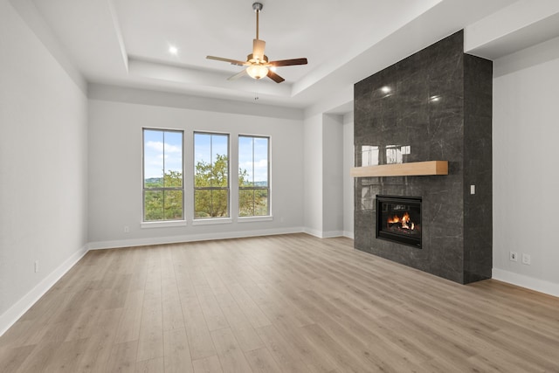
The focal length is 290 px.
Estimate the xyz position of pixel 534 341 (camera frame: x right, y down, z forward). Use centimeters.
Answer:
(193, 117, 221)

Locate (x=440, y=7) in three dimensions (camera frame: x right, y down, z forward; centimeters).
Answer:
(167, -186, 303)

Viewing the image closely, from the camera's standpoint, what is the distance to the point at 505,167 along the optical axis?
3547 millimetres

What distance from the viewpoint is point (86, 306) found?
9.53 ft

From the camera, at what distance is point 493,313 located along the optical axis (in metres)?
2.68

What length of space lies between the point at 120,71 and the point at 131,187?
210 cm

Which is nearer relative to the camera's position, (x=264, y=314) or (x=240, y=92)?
(x=264, y=314)

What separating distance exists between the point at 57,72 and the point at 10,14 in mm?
1241

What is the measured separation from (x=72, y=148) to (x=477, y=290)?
5.68 m

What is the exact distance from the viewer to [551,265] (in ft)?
10.3

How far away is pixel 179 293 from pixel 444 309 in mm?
2697

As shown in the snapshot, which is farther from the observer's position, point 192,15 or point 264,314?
point 192,15

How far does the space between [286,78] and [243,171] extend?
222 centimetres

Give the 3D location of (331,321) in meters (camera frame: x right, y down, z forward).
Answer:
(0.45, 1.17, 2.55)

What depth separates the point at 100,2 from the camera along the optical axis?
2992 millimetres

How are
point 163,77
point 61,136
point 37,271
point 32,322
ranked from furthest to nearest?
point 163,77, point 61,136, point 37,271, point 32,322

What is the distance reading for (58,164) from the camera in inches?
148

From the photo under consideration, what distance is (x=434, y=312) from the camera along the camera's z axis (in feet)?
8.87

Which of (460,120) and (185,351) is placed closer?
(185,351)

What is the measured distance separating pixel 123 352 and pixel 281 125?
18.7ft

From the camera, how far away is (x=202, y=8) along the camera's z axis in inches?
137

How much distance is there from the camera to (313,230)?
22.5 ft

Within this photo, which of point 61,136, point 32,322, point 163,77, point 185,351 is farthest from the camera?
point 163,77
